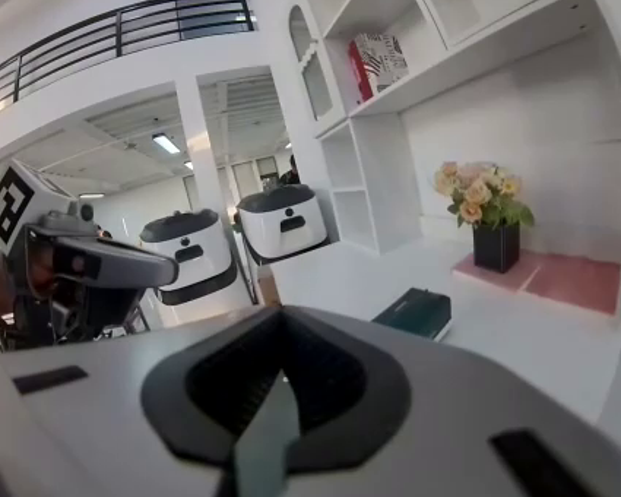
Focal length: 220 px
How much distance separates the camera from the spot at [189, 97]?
60.5 inches
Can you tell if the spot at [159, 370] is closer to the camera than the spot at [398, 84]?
Yes
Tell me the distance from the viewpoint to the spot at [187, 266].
46.7 inches
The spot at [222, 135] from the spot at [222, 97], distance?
43.2 inches
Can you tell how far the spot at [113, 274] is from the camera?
5.1 inches
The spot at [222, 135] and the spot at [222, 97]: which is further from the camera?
The spot at [222, 135]
